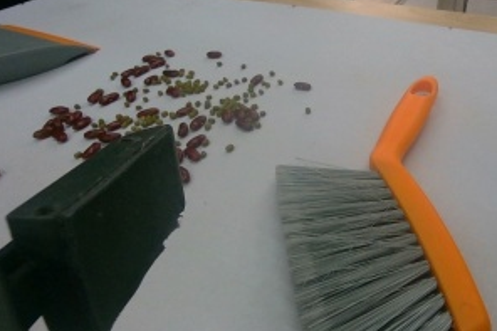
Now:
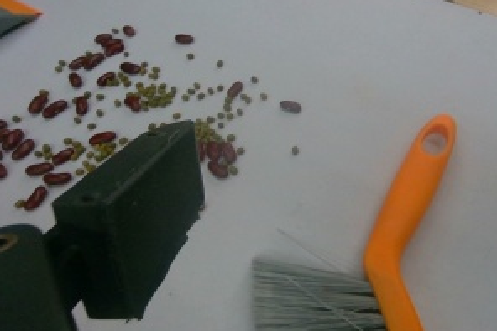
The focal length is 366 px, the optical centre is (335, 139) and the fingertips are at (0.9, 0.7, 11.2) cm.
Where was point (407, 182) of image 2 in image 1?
[402, 111]
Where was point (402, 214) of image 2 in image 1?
[400, 128]
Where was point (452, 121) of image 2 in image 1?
[434, 79]
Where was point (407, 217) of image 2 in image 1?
[404, 130]
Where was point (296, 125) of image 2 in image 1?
[308, 97]
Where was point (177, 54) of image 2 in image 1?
[208, 63]
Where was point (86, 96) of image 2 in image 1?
[134, 90]
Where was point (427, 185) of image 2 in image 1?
[419, 112]
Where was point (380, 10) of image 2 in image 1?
[371, 31]
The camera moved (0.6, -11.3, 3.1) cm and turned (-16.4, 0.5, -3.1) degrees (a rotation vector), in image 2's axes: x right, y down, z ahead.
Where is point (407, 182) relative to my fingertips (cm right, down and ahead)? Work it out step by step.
Match in image 1: (402, 111)
Lens distortion: small
Without the rotation = (402, 111) rotated by (16.4, -0.5, 3.1) degrees = (407, 4)
Shift in y = 4 − 182 = -178 px
Pixels from centre = 4 − 139 = -135 px
Depth = (focal length × move down − pixels from centre × move ahead) / shift = (366 × (-11.3) − (-135) × 3.1) / (-178) = (-4135.8 − (-418.5)) / (-178) = -3717.3 / (-178) = 20.9 cm
Right of the camera = (x − centre x) × depth / focal length = (407 − 335) × 20.9 / 366 = 4.1 cm
Down from the camera = (y − centre y) × depth / focal length = (182 − 139) × 20.9 / 366 = 2.5 cm
Offset = (right, down, depth) − fingertips = (4.1, 2.5, 20.9) − (0.9, 0.7, 11.2) = (3.2, 1.8, 9.7) cm
Would the fingertips close on that exact spot? no
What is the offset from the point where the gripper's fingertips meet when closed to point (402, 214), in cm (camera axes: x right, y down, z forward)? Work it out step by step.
Match in image 1: (400, 128)
Lens distortion: small
Without the rotation = (400, 128) rotated by (16.4, -0.5, 3.1) degrees = (403, 23)
Shift in y = 23 − 214 = -191 px
Pixels from centre = 23 − 139 = -116 px
Depth = (focal length × move down − pixels from centre × move ahead) / shift = (366 × (-11.3) − (-116) × 3.1) / (-191) = (-4135.8 − (-359.6)) / (-191) = -3776.2 / (-191) = 19.8 cm
Right of the camera = (x − centre x) × depth / focal length = (402 − 335) × 19.8 / 366 = 3.6 cm
Down from the camera = (y − centre y) × depth / focal length = (214 − 139) × 19.8 / 366 = 4.1 cm
Offset = (right, down, depth) − fingertips = (3.6, 4.1, 19.8) − (0.9, 0.7, 11.2) = (2.7, 3.4, 8.6) cm
Would the fingertips close on that exact spot? no
